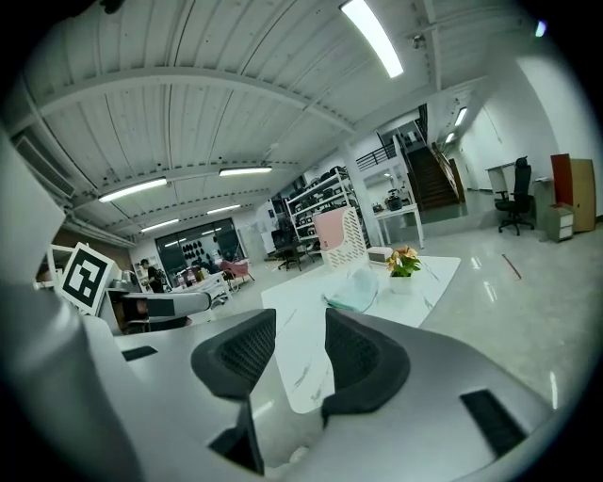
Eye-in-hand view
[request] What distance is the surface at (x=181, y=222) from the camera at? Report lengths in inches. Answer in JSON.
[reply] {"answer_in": 151.8}
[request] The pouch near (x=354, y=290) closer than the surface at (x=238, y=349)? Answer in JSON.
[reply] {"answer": false}
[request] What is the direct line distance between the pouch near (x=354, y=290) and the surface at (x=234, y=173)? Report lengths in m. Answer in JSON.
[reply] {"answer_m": 2.989}
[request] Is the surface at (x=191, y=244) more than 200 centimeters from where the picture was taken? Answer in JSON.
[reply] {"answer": true}
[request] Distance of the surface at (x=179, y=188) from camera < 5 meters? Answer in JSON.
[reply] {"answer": true}
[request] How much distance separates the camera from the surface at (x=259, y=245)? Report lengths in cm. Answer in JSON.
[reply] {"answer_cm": 472.9}
